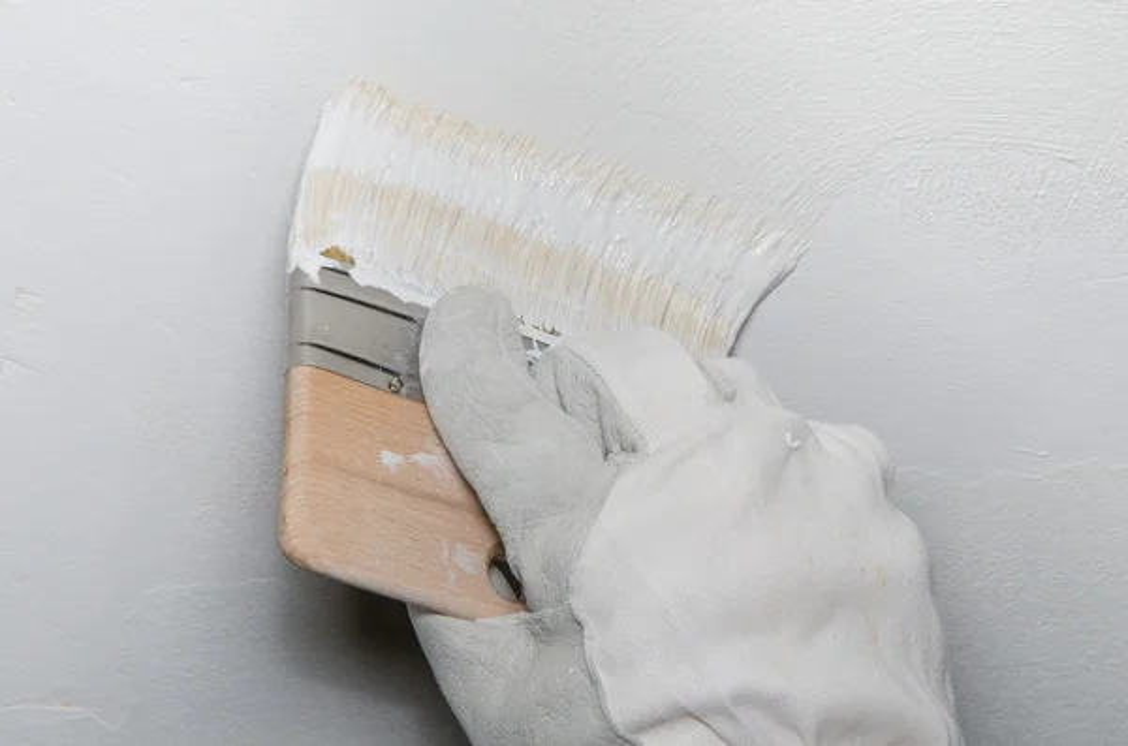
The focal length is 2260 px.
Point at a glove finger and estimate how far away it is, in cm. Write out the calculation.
Location: (506, 427)
Endpoints: (450, 295), (551, 585)
Apparent size = √((551 - 450)² + (585 - 295)²) = 307 px
Physical size ≈ 7.6 cm
Depth = focal length × physical size / apparent size = 2260 × 7.6 / 307 = 55.9 cm
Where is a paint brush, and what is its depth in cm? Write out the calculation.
Location: (442, 239)
Endpoints: (281, 540), (608, 164)
Apparent size = √((608 - 281)² + (540 - 164)²) = 498 px
Physical size ≈ 12.8 cm
Depth = focal length × physical size / apparent size = 2260 × 12.8 / 498 = 58.1 cm
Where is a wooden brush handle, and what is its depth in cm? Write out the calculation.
Location: (382, 498)
Endpoints: (286, 374), (482, 617)
Apparent size = √((482 - 286)² + (617 - 374)²) = 312 px
Physical size ≈ 7.7 cm
Depth = focal length × physical size / apparent size = 2260 × 7.7 / 312 = 55.8 cm
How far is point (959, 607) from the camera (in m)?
0.65
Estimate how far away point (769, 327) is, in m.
0.63
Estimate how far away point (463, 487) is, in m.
0.57
